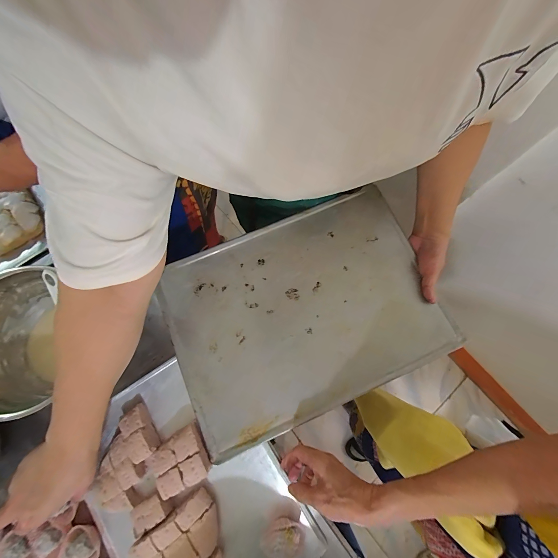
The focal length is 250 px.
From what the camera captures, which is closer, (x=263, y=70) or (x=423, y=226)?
(x=263, y=70)

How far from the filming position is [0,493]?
1.221ft

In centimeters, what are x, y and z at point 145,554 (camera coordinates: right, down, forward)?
(-17.3, 35.8, 32.9)

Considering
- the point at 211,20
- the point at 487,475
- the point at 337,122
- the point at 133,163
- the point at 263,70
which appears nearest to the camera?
the point at 211,20

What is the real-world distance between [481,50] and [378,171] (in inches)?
4.20

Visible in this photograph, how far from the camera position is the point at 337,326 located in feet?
1.431

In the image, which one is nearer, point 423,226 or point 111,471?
point 111,471

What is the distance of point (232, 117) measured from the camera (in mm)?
169

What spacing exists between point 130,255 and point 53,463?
264 millimetres

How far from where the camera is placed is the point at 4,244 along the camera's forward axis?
18.04 inches

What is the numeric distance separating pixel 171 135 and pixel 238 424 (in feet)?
1.289

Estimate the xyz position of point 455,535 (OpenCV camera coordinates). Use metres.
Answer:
(0.217, 0.315, 0.312)

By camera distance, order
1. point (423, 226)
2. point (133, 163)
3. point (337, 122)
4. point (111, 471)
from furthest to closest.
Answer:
point (423, 226), point (111, 471), point (337, 122), point (133, 163)

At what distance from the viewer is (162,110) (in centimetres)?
14.8

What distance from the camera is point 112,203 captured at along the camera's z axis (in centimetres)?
18.9

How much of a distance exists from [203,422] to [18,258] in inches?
18.05

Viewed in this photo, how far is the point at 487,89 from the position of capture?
19.7 cm

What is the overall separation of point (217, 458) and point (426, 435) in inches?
12.70

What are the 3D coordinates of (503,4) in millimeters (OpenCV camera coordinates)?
(132, -162, 150)

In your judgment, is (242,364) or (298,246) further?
(298,246)

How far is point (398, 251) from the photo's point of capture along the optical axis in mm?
461

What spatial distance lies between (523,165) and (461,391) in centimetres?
105.0

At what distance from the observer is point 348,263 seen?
46.0cm
